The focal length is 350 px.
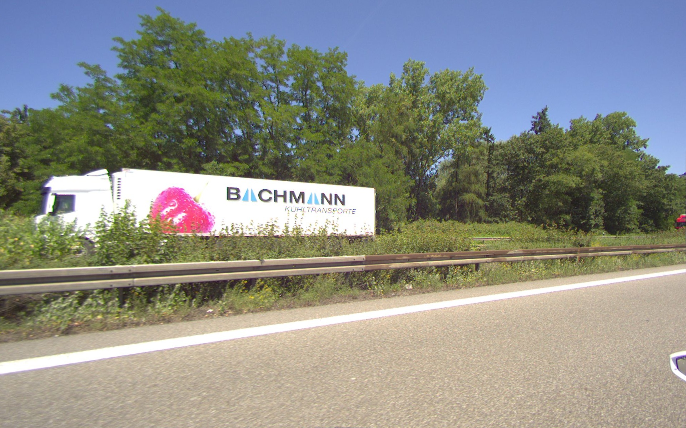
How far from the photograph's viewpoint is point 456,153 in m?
52.4

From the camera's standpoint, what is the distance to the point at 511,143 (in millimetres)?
56000

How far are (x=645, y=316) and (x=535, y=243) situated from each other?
240 inches

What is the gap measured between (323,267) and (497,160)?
2297 inches

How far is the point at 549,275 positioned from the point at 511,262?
1.01 metres

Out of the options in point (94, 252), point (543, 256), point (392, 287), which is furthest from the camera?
point (543, 256)

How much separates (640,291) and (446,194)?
197 ft

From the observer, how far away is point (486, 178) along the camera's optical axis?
58.8 m

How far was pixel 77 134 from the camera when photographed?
76.2ft

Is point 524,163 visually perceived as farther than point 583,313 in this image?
Yes

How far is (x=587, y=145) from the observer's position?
68.7m

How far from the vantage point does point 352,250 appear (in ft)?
25.4

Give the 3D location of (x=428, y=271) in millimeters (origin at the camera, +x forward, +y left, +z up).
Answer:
(8108, -1919, -1221)

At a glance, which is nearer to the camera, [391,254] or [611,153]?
[391,254]

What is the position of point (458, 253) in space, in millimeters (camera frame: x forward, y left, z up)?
(8582, -2749, -874)

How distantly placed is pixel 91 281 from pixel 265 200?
13962 millimetres

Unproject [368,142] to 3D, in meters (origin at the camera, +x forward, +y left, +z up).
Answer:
(37.66, -2.44, 7.68)

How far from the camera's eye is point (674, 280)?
30.5ft

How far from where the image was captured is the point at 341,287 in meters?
6.81

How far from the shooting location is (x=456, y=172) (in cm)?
6001

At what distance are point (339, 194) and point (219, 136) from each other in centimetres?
1341

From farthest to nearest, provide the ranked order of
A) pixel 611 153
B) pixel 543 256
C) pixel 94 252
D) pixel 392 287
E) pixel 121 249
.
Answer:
pixel 611 153 → pixel 543 256 → pixel 392 287 → pixel 121 249 → pixel 94 252
